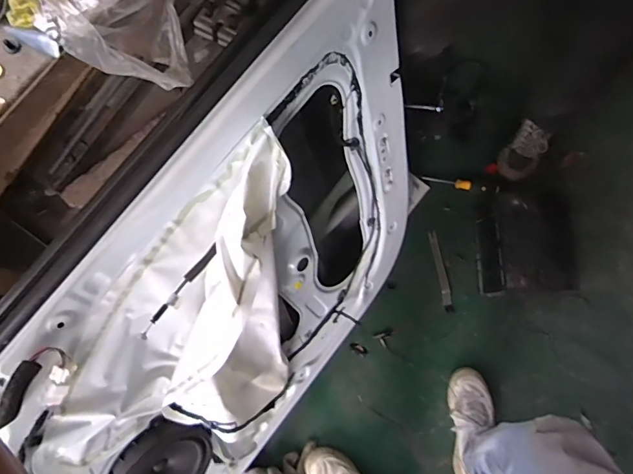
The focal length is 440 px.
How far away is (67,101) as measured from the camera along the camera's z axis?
1.023 meters

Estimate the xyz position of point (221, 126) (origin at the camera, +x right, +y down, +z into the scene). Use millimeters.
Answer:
(-122, -142, 568)

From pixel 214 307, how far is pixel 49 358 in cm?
20.9

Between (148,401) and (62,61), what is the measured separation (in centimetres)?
49.1

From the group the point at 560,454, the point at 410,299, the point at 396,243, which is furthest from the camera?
the point at 410,299

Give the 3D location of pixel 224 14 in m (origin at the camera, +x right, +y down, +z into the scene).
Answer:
(-0.224, -0.541, 1.074)

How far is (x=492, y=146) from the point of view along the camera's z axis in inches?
50.66

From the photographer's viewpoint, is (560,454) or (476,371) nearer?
(560,454)

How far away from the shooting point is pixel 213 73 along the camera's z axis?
0.554m

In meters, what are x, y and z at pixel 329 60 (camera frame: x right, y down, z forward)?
(0.019, -0.254, 0.631)

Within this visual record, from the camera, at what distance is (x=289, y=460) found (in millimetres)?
1073

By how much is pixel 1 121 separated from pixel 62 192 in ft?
2.066

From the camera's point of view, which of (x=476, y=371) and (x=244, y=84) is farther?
(x=476, y=371)

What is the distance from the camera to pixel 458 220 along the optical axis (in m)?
1.184

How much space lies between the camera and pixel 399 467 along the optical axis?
1.127 m

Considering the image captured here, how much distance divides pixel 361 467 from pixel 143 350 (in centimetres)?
73.8

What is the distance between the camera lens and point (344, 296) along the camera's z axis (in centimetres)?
96.7

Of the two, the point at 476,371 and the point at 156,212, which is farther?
the point at 476,371

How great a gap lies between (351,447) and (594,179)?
980 millimetres

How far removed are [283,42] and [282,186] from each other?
186mm

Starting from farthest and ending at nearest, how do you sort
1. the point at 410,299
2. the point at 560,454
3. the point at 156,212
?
the point at 410,299, the point at 560,454, the point at 156,212

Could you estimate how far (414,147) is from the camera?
3.977 ft

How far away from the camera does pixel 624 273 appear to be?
120.5 centimetres
